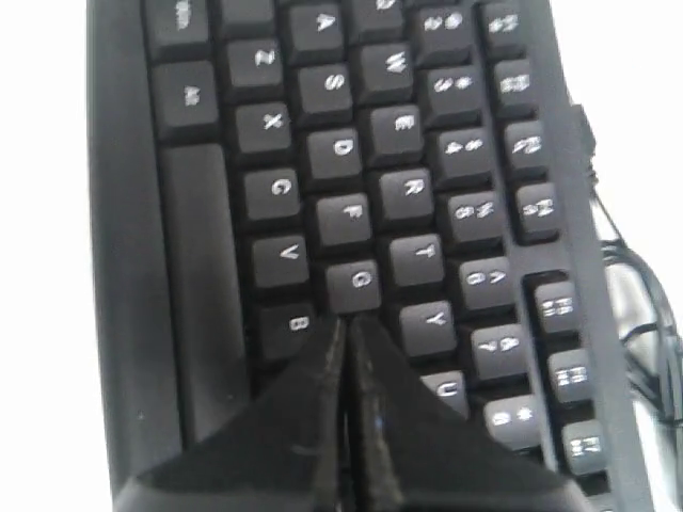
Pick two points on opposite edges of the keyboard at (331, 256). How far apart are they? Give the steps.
Real size ≈ 14.4 cm
Opposite edges: (95, 256), (600, 256)
Size in the image = 600 − 95 = 505 px
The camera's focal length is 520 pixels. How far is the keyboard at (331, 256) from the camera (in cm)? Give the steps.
Depth = focal length × real size ÷ size in the image = 520 × 14.4 ÷ 505 = 14.8 cm
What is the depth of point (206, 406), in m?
0.136
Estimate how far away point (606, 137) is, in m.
0.187
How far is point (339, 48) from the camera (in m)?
0.154
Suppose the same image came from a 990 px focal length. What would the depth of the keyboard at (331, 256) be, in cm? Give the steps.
Depth = focal length × real size ÷ size in the image = 990 × 14.4 ÷ 505 = 28.2 cm
